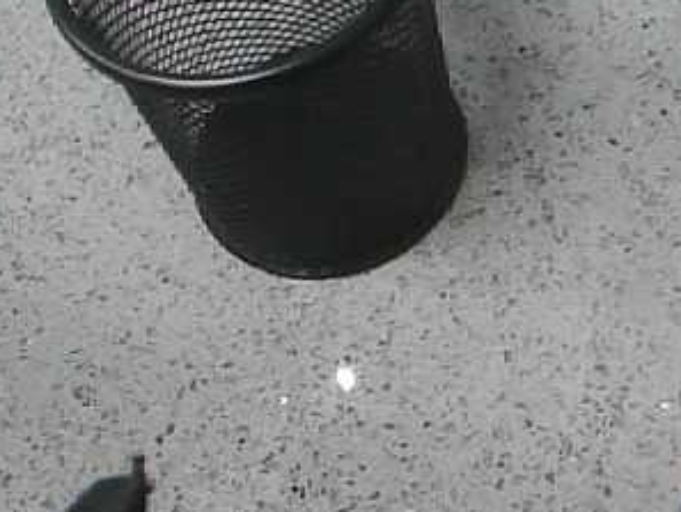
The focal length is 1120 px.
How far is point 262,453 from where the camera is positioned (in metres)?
0.295

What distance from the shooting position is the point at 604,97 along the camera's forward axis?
1.068 ft

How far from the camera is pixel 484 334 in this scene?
0.298m

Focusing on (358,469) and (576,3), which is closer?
(358,469)

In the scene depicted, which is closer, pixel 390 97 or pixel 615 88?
pixel 390 97

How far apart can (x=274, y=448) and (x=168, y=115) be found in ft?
0.303

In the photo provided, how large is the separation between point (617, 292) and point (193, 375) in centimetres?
11.7

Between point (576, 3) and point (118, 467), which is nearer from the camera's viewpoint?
point (118, 467)

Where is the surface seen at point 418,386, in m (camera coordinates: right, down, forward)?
(0.021, 0.035, 0.295)

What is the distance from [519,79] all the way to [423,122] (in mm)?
64

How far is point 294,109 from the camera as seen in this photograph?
0.801 ft

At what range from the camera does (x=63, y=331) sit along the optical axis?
12.81 inches

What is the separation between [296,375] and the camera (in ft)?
0.997

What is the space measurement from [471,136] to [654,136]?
0.174 ft

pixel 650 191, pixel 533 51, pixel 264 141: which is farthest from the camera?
pixel 533 51

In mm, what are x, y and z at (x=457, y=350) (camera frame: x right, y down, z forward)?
(31, 25, 298)

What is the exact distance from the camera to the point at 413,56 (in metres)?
0.264

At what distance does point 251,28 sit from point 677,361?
157mm

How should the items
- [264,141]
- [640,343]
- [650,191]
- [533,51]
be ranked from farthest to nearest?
[533,51] → [650,191] → [640,343] → [264,141]

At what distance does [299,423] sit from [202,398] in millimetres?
28

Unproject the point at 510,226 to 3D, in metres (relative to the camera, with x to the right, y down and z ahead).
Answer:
(0.048, -0.008, 0.312)

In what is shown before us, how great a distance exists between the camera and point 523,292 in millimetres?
302

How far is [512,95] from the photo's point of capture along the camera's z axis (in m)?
0.333
